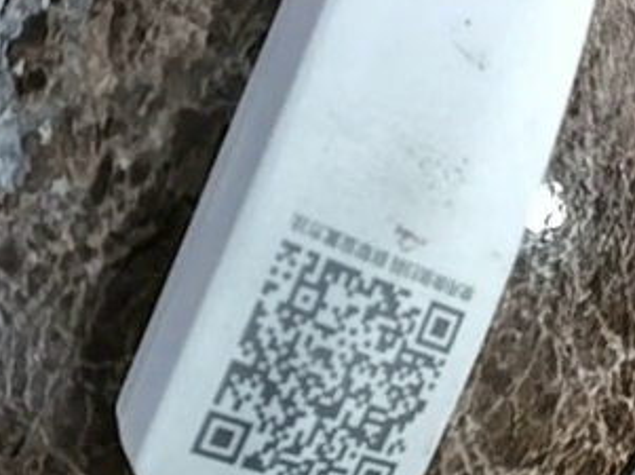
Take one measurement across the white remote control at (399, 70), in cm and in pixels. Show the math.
Physical size ≈ 3.7 cm
Opposite edges: (274, 19), (555, 135)
Size in the image = √((555 - 274)² + (135 - 19)²) = 304 px
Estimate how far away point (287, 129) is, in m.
0.078
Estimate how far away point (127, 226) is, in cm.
9.6
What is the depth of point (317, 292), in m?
0.078
